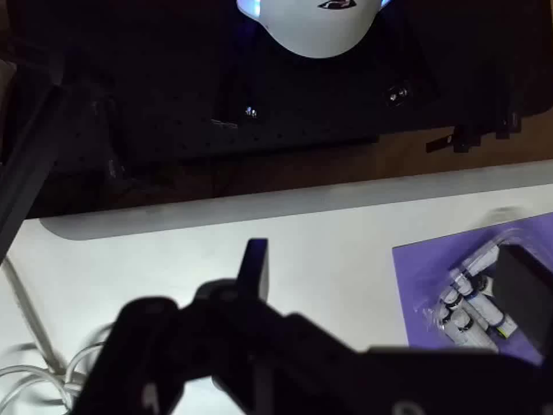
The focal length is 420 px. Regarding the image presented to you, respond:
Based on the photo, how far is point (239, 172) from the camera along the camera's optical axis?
122.2cm

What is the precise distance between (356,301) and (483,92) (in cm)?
34.7

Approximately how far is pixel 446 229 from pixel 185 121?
15.27 inches

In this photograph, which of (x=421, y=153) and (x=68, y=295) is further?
(x=421, y=153)

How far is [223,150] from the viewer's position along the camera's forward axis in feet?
1.890

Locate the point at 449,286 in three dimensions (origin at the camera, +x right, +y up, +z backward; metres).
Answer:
(0.240, -0.109, -0.570)

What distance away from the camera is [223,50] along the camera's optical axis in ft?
1.866

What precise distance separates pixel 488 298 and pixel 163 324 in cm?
54.8

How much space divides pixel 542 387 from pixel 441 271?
1.797ft

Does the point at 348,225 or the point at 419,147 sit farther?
the point at 419,147

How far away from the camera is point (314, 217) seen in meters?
0.575

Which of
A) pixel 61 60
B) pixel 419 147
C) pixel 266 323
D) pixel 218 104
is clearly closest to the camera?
pixel 266 323

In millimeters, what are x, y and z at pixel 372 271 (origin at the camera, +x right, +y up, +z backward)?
(134, -90, -581)

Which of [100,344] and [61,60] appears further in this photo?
[100,344]

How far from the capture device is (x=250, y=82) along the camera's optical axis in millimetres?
572

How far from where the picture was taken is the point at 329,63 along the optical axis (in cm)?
57.4

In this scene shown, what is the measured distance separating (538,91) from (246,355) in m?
0.653

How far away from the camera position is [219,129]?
1.882 ft

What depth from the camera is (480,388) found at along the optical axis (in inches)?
3.26

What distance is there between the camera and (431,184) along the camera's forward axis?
1.919ft

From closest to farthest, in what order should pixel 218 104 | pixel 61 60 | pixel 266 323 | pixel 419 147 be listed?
pixel 266 323 → pixel 61 60 → pixel 218 104 → pixel 419 147

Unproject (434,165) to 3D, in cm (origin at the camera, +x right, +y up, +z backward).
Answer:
(48.2, 12.9, -125.9)

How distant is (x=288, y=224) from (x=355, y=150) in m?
0.732
